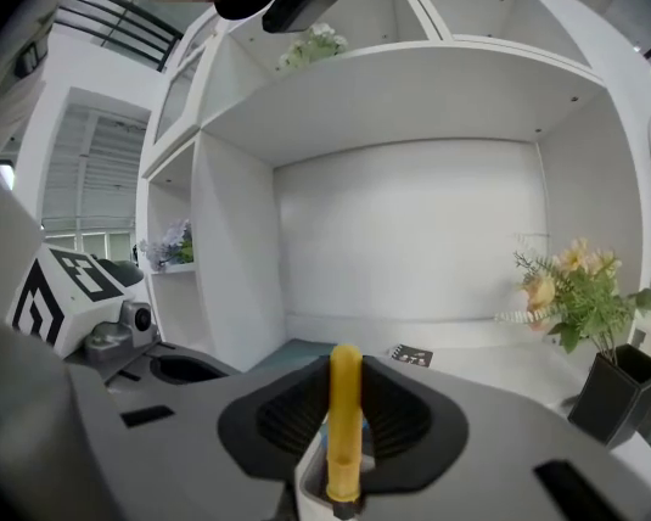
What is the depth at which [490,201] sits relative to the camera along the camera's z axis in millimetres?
310

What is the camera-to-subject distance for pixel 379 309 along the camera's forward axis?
43.1cm

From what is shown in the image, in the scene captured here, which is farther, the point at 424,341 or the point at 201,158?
the point at 424,341

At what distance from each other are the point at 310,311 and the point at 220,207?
33.9 centimetres

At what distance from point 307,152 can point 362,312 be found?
43.0 cm

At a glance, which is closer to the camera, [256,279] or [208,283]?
[208,283]

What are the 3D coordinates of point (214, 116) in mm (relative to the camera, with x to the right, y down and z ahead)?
(-202, -255, 259)

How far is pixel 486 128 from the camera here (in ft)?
0.843

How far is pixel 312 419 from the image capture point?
8.2 centimetres

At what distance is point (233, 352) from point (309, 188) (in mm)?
430

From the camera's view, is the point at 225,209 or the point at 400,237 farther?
the point at 400,237

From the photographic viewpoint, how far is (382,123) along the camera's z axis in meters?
0.310

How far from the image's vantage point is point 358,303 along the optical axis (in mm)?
451

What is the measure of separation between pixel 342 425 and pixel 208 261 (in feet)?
1.086

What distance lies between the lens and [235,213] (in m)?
0.375

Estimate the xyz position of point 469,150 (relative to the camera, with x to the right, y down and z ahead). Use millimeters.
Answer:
(324, -262, 315)

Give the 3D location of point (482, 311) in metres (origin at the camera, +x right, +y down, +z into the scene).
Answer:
(0.368, 0.119, 0.334)

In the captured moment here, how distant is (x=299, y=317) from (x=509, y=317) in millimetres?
547

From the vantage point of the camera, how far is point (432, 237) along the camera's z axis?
14.65 inches

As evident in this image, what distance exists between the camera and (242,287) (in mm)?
387

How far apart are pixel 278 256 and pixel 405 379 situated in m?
0.480
